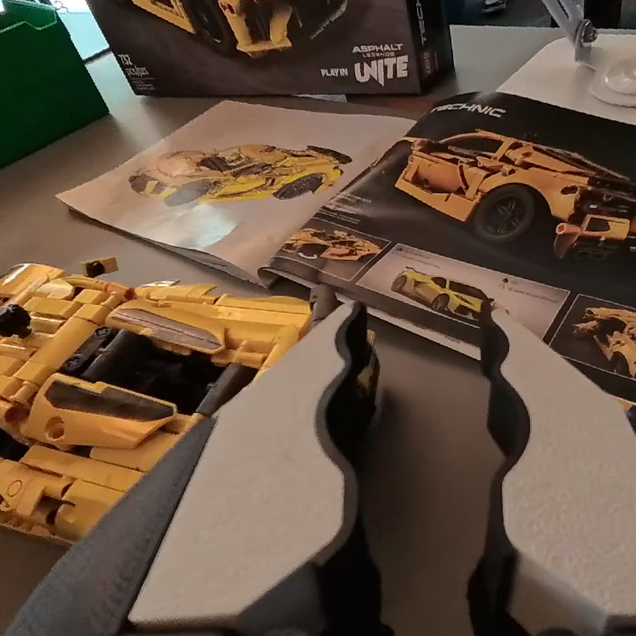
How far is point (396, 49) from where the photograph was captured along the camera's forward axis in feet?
1.49

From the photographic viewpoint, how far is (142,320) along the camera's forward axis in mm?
232

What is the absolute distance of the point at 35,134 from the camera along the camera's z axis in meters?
0.66

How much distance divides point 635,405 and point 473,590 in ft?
0.33

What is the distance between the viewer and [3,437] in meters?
0.25

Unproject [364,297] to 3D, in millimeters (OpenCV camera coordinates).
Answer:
(28, -9, 281)

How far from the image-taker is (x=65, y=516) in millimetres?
201

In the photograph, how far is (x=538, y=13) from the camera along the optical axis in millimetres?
2305

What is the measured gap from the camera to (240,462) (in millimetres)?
87

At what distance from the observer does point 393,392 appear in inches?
9.66

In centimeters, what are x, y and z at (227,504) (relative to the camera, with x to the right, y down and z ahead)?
(-1.2, 2.8, 8.0)
